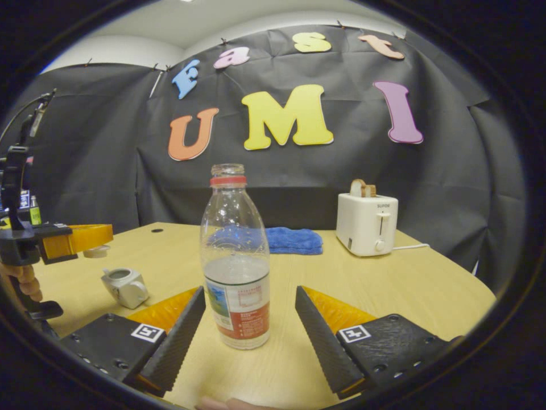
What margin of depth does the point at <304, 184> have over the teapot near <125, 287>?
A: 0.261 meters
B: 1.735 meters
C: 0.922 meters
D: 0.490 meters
D
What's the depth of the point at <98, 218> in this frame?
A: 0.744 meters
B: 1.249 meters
A
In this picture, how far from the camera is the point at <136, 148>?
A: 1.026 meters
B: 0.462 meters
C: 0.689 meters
A
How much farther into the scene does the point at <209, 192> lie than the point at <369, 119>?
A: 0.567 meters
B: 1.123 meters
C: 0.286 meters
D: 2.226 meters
C
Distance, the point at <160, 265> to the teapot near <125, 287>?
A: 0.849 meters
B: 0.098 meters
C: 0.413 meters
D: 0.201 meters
D
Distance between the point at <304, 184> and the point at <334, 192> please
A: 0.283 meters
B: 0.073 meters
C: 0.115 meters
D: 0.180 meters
C
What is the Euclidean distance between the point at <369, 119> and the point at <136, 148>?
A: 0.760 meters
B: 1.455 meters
B
